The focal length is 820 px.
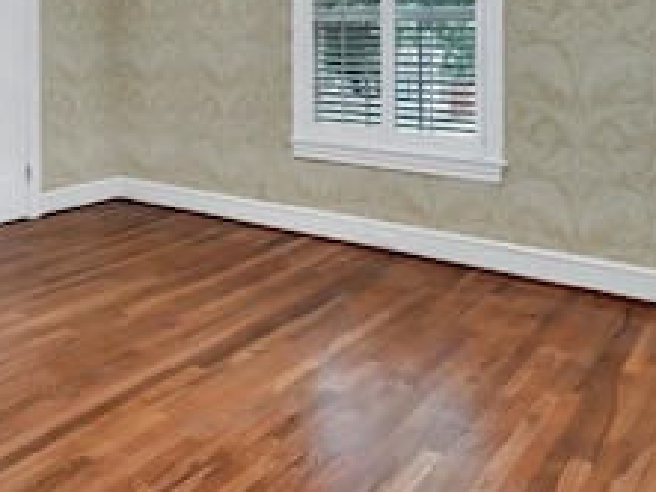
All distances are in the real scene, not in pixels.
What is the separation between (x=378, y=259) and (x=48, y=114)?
94.4 inches

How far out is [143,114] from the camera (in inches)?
230

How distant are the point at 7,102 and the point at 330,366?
3.00m

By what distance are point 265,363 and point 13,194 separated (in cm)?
273

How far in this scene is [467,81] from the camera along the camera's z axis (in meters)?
4.69

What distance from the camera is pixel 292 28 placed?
16.9 ft

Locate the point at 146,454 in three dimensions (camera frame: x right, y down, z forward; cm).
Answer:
(-55, 63, 249)

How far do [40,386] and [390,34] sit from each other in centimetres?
297

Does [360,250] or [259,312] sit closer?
[259,312]

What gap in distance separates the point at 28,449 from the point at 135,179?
3.79 m

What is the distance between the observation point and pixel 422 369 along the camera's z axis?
3366 millimetres

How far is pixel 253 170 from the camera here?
549 cm

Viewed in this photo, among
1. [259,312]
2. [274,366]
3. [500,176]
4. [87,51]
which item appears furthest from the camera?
[87,51]

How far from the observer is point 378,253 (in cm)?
501

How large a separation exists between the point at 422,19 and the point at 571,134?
3.21 feet

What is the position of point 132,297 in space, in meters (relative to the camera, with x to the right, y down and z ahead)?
(-0.94, 0.26, 3.88)

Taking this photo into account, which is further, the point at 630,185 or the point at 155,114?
the point at 155,114

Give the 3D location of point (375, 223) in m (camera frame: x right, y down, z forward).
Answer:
(0.24, -0.15, 5.09)

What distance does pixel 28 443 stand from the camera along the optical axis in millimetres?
2468

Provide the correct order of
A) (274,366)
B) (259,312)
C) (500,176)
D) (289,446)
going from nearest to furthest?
(289,446) → (274,366) → (259,312) → (500,176)

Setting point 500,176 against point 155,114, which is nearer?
point 500,176

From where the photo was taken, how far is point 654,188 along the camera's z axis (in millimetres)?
4347

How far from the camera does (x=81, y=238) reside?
4905 millimetres
